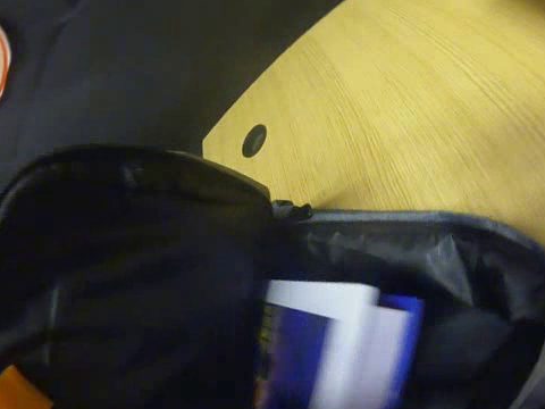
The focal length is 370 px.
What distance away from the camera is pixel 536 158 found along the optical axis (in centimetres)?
21.4

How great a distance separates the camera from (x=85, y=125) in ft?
1.865

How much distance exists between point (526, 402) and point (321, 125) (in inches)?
14.68

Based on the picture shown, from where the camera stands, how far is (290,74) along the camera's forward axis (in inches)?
20.52

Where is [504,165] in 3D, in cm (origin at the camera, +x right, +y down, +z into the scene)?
(17.1, -4.4, 23.5)

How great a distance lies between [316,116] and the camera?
0.442 meters

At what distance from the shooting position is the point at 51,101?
0.498 m

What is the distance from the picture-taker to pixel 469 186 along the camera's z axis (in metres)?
0.255

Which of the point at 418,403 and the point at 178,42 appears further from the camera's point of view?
the point at 178,42

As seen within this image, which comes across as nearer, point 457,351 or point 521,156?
point 457,351

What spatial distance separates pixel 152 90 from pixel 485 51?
0.474 meters

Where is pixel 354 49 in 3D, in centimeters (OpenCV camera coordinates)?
(10.2, -22.8, 41.9)

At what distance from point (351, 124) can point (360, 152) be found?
0.153 feet

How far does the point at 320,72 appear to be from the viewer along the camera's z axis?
462mm

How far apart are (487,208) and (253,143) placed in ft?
1.220

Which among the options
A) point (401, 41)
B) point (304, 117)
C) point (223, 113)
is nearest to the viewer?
point (401, 41)

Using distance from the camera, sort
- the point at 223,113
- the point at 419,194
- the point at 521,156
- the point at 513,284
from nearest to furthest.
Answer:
the point at 513,284 < the point at 521,156 < the point at 419,194 < the point at 223,113

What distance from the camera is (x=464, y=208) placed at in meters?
0.253

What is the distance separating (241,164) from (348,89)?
0.218 meters

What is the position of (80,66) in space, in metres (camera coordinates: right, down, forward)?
(-0.275, -0.256, 0.463)

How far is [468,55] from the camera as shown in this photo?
0.282 metres

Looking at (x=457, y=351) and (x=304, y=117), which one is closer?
(x=457, y=351)

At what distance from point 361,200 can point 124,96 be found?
42.8 centimetres
